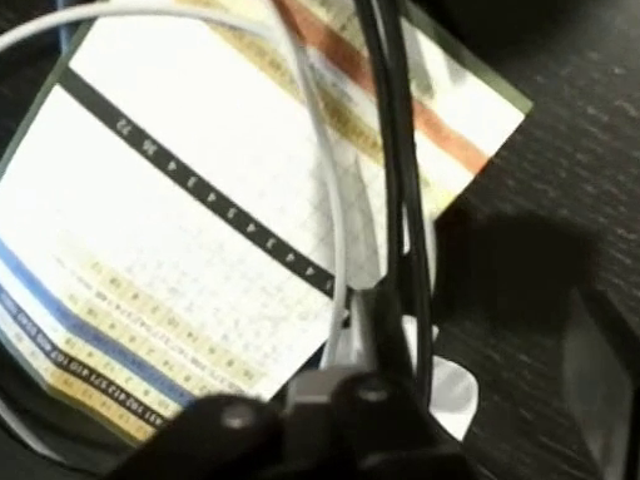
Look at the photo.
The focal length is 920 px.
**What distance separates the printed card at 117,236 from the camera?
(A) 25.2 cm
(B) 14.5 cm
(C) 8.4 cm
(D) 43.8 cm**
(A)

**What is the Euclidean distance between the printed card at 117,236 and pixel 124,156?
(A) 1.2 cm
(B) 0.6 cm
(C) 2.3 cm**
(C)

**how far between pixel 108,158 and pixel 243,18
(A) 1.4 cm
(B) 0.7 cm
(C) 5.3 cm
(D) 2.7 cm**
(C)

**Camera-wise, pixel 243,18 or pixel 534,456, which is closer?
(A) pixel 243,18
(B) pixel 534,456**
(A)

